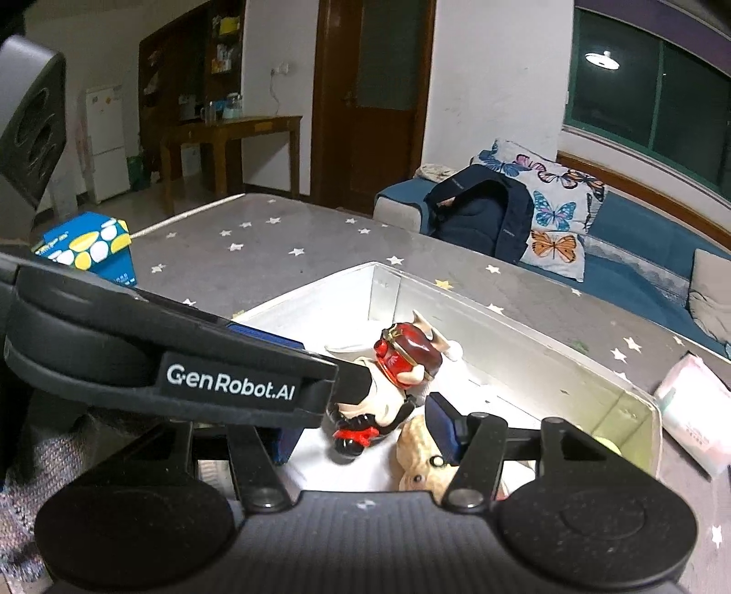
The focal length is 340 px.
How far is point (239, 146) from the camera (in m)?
2.502
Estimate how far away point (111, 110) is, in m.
2.481
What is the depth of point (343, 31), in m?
1.720
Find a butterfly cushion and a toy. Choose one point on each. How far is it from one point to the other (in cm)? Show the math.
Butterfly cushion: at (557, 252), depth ≈ 125.1 cm
Toy: at (405, 362), depth ≈ 19.9 cm
Offset in the image plane ≈ 83.9 cm
Depth offset = 125.1 - 19.9 = 105.2 cm
Distance = √(offset in the image plane² + depth offset²) = √(83.9² + 105.2²) = 134.6 cm
